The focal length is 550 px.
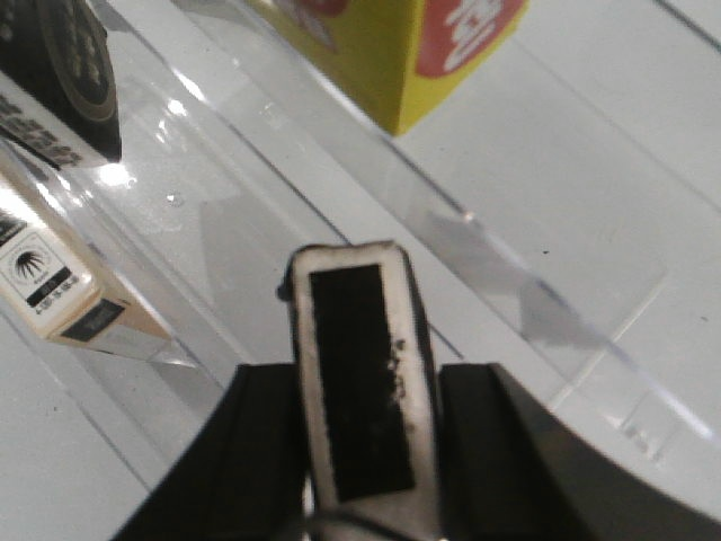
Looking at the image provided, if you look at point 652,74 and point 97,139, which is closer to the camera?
point 97,139

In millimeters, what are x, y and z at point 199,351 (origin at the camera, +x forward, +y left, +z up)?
(250, 71, -42)

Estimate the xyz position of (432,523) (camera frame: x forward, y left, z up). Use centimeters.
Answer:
(8.5, -1.1, -4.1)

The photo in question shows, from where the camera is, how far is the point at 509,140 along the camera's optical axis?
283 millimetres

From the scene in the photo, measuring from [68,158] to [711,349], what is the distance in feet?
0.942

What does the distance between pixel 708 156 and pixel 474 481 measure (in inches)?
10.83

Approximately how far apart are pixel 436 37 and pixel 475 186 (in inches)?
5.59

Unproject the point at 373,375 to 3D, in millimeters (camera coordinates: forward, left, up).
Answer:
(93, -3, -20)

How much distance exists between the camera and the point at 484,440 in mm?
90

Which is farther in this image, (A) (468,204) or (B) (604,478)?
(A) (468,204)

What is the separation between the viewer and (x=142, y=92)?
0.908 ft

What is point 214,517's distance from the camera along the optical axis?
0.242 ft

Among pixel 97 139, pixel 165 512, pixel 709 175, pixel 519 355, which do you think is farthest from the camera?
pixel 709 175

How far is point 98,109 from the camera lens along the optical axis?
206mm

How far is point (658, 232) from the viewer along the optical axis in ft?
0.901

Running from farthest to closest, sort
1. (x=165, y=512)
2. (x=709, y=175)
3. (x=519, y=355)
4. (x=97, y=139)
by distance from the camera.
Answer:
(x=709, y=175)
(x=519, y=355)
(x=97, y=139)
(x=165, y=512)

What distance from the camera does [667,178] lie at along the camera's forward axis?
0.282 meters

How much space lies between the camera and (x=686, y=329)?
0.864 ft

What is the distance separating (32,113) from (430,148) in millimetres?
175

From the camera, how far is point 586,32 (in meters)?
0.301

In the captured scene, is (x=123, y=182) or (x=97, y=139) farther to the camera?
(x=123, y=182)

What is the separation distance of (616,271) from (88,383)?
0.249 m

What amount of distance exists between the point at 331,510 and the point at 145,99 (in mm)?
244
